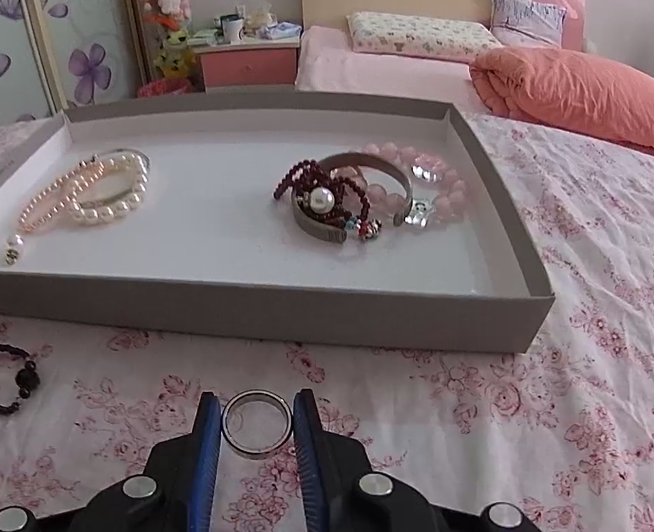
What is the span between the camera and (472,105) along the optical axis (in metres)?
1.234

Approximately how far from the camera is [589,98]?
912 mm

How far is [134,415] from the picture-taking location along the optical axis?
0.146 metres

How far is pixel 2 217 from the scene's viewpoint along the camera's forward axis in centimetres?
24.1

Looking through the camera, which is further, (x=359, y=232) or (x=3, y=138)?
(x=3, y=138)

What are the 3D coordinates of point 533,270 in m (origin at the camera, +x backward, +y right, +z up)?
(-0.174, 0.092, -0.001)

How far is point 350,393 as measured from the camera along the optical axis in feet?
0.524

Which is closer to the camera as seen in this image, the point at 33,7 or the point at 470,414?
the point at 470,414

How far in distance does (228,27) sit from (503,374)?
6.630 feet

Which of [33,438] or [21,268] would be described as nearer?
[33,438]

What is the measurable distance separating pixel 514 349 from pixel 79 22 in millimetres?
1941

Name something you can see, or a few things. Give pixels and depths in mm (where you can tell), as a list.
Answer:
- grey tray [231, 309]: 160 mm
- pink nightstand [249, 59]: 1747 mm
- orange pillow [591, 100]: 910 mm
- silver ring [257, 423]

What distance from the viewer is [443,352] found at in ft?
0.577

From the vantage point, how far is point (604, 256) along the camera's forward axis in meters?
0.227

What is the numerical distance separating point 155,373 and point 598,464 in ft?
0.619

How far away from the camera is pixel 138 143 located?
0.311m

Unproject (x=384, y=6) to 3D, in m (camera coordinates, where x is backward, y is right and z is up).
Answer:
(-1.807, 0.325, 1.261)

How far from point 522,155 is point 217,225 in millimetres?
248
